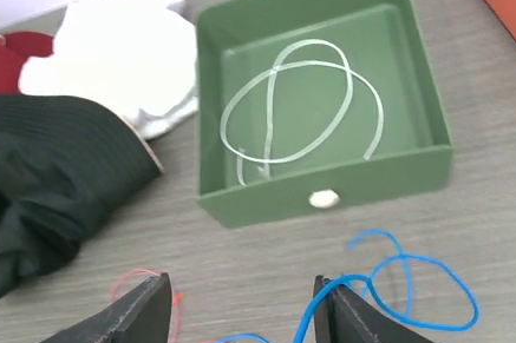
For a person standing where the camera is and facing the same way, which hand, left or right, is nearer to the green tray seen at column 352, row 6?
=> right
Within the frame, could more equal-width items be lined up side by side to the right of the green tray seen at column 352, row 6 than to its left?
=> no
